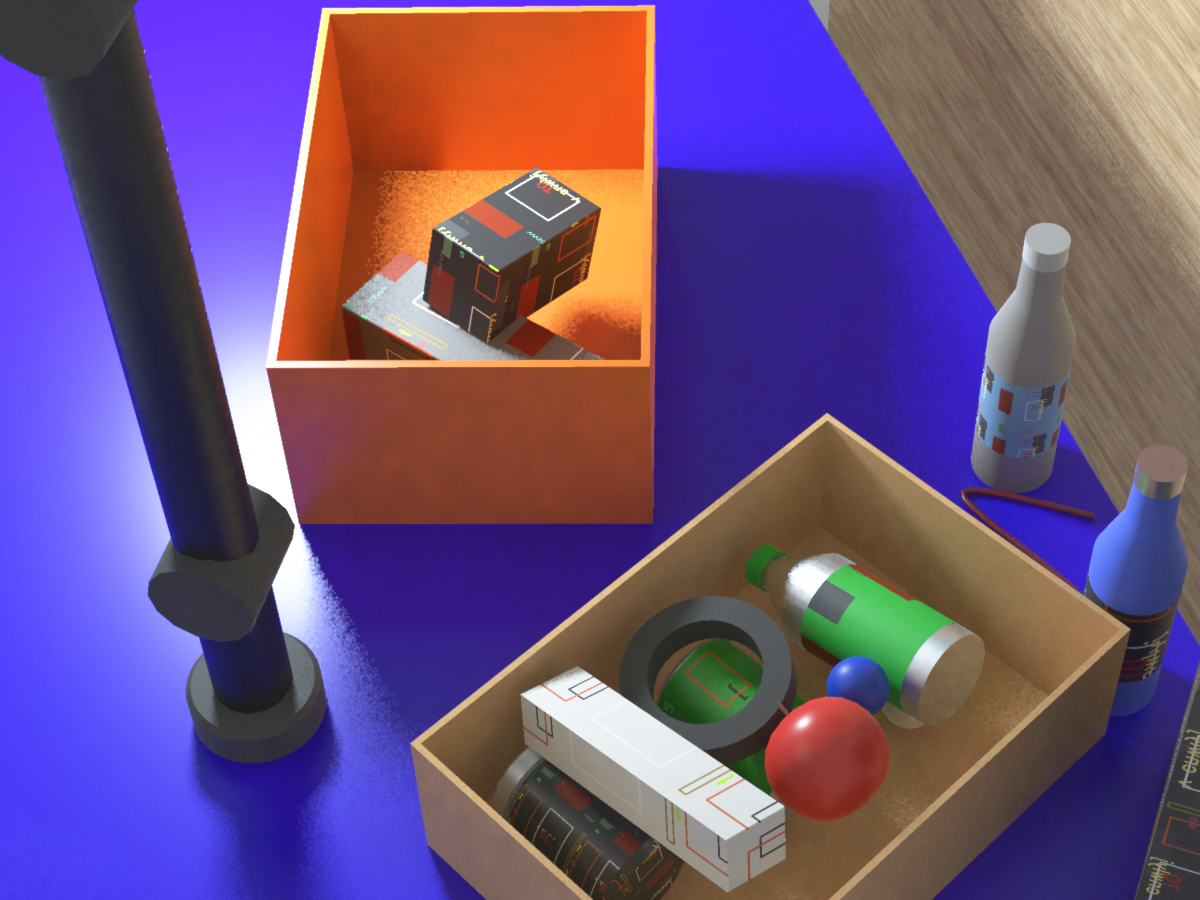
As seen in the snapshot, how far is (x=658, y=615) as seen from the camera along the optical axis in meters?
1.52

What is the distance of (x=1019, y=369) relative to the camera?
160.6 centimetres

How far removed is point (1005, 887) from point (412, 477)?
1.647ft

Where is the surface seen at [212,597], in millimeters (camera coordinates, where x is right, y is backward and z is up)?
(-239, -1438, -91)

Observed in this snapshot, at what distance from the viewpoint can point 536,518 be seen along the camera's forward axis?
1.70m

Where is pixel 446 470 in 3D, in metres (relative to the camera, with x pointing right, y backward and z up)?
(-0.109, -1.657, -0.015)

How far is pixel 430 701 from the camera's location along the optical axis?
160.2 cm

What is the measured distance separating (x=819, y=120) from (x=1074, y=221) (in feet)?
2.00

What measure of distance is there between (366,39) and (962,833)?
0.79 meters

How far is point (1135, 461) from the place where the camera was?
2.50 meters

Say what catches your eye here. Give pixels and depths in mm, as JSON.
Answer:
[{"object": "ball", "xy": [860, 683], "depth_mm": 1469}, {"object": "bottle", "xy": [1026, 370], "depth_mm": 1605}]

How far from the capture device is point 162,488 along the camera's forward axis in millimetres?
1389

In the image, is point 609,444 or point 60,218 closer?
point 609,444

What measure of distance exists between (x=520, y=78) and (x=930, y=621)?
614 millimetres

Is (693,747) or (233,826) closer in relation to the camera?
(693,747)

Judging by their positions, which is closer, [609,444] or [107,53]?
[107,53]

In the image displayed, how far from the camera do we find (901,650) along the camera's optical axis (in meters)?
1.49

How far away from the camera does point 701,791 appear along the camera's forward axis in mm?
1371
